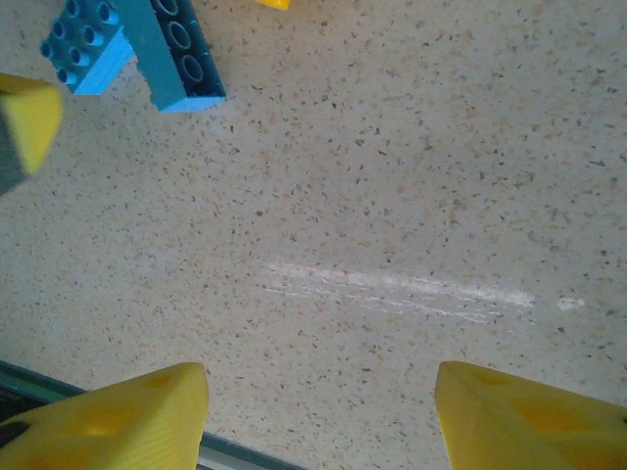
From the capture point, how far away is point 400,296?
20.2cm

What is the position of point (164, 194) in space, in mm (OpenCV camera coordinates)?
(-95, -28, 242)

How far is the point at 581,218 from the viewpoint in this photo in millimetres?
157

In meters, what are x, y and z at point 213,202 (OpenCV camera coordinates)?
(-0.061, -0.022, 0.229)

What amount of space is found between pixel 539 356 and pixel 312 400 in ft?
0.455

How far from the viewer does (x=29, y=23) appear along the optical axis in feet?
0.782

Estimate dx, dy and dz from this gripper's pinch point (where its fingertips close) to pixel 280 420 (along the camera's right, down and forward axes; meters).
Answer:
(-0.026, 0.094, 0.176)

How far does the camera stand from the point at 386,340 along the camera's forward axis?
214mm

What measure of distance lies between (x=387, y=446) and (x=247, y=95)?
224mm

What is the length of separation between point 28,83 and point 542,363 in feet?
0.854

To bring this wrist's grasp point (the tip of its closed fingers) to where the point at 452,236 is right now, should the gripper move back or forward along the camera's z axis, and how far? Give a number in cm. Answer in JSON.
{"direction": "forward", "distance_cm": 8.8}

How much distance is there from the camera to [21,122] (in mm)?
143

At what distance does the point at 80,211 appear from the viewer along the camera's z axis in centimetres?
27.9

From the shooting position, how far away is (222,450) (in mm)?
308

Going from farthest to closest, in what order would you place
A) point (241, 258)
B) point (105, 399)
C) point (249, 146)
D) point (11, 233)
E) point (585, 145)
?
1. point (11, 233)
2. point (241, 258)
3. point (249, 146)
4. point (585, 145)
5. point (105, 399)

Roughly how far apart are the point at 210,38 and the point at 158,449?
192 millimetres

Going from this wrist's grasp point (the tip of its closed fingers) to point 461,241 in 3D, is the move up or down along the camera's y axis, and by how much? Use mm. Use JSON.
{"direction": "up", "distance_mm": 33}

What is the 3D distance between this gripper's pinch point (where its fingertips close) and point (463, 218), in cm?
11.5

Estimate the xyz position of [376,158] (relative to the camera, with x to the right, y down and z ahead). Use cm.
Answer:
(2.9, -3.8, 18.2)

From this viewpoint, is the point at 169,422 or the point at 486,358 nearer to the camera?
the point at 169,422

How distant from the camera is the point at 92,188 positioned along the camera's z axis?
0.266 meters

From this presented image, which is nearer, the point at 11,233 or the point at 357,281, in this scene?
the point at 357,281

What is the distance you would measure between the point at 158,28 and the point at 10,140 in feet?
0.253

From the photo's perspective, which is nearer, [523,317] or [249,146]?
[523,317]

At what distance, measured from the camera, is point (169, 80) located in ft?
0.576

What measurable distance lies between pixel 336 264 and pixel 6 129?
0.154 meters

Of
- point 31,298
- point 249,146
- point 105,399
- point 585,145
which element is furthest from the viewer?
point 31,298
